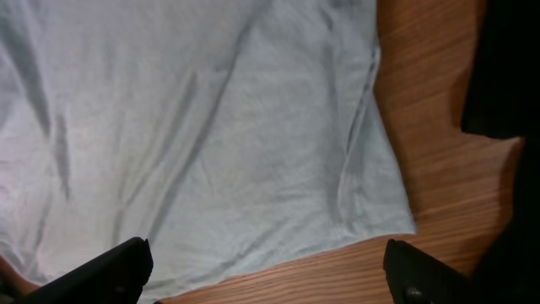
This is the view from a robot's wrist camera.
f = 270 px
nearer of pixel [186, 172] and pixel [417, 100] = Pixel [417, 100].
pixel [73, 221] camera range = 380mm.
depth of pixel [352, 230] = 255mm.
